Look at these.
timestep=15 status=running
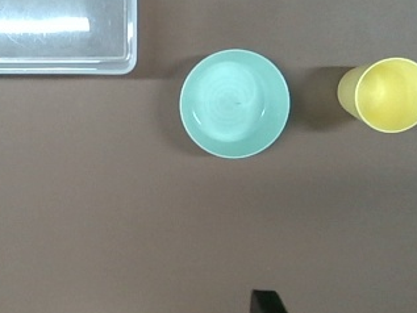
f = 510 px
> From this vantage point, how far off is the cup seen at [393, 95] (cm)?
Roughly 59.1 centimetres
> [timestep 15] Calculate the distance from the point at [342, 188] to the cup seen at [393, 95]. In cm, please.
Roughly 12.5 centimetres
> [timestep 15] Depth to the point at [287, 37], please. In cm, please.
Roughly 60.3 centimetres
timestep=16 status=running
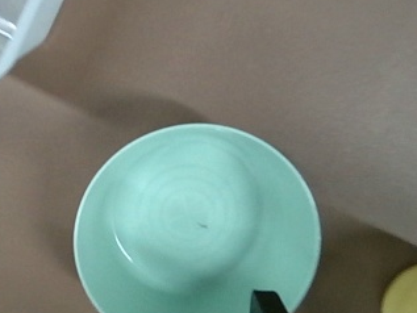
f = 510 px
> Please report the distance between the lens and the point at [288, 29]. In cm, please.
Roughly 27.9 centimetres
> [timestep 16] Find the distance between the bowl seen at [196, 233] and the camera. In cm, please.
Roughly 29.5 centimetres
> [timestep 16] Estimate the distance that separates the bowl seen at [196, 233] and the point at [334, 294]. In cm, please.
Roughly 9.2 centimetres
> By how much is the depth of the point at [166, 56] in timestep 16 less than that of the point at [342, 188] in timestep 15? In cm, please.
36.8 centimetres
